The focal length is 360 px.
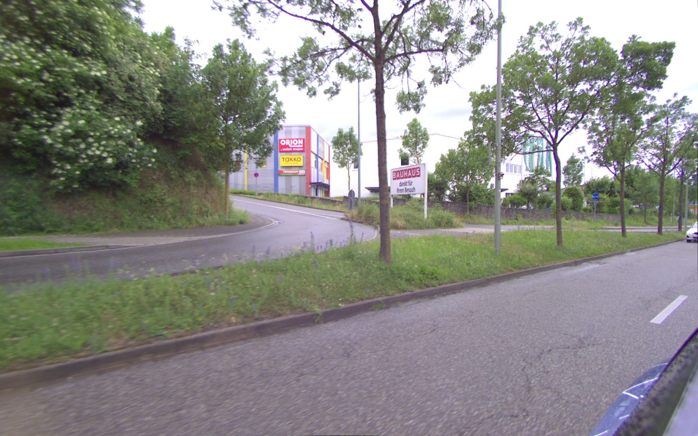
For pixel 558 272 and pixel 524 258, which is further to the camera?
pixel 524 258

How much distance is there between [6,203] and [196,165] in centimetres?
716

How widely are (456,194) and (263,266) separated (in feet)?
86.2

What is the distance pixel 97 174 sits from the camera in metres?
12.3

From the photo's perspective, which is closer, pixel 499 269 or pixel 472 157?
pixel 499 269

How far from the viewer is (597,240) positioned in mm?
16644

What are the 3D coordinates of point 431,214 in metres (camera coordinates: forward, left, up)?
(18.87, -4.57, -0.01)

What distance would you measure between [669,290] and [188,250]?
10.9 metres

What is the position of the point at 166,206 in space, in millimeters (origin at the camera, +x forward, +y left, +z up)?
(14241, 7032, 266)

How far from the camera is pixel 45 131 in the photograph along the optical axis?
37.9 feet

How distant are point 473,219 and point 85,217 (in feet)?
76.7

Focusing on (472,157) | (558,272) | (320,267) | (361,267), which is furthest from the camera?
(472,157)

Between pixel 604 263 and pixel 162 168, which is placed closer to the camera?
pixel 604 263

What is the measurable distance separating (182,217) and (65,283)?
396 inches

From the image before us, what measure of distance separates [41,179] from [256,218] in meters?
9.73

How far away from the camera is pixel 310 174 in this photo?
5176cm

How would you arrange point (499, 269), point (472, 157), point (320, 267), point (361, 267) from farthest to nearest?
point (472, 157)
point (499, 269)
point (361, 267)
point (320, 267)

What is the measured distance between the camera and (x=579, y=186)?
42601mm

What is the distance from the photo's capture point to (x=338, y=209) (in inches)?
1237

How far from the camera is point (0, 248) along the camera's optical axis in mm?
7829

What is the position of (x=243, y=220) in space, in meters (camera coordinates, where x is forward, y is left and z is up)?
(16.92, 4.74, -0.30)

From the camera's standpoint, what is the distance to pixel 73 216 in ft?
39.7

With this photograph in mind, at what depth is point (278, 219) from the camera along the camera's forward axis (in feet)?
67.4
